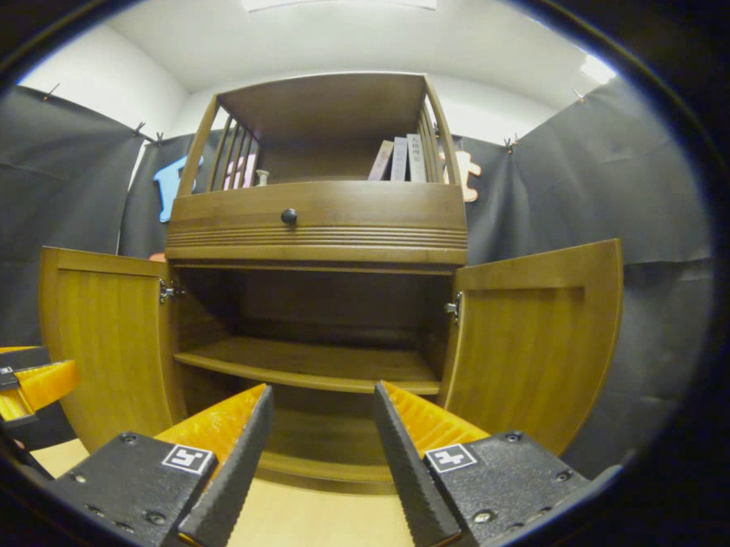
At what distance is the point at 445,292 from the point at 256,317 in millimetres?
541

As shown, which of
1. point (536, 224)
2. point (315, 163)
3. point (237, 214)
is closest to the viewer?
point (237, 214)

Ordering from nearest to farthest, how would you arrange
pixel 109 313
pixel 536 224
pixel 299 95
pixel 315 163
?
1. pixel 109 313
2. pixel 299 95
3. pixel 315 163
4. pixel 536 224

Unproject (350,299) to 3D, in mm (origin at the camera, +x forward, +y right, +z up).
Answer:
(731, -40, -82)

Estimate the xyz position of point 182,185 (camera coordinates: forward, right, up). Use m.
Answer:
(0.410, -0.360, 0.213)

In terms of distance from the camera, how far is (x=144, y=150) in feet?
2.597

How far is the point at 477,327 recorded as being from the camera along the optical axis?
1.089 ft

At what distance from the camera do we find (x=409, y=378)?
46.3 cm

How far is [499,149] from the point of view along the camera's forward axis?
110.9 centimetres

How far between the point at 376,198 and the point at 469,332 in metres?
0.269

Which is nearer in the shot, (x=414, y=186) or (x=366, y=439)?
(x=414, y=186)

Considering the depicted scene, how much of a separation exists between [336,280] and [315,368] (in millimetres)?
315

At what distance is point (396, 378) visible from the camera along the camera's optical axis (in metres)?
0.459

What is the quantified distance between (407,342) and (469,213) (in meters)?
0.693

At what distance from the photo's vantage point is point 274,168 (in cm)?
78.9

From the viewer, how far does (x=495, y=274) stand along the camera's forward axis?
293 millimetres

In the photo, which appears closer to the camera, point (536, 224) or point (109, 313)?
point (109, 313)

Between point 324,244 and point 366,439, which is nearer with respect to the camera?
point 324,244

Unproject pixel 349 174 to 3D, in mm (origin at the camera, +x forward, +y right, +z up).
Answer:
(790, -39, 363)

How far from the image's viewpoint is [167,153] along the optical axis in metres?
0.809

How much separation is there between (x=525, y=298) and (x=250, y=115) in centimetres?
85.6

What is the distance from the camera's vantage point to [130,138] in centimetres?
67.3

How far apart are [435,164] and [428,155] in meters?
0.067
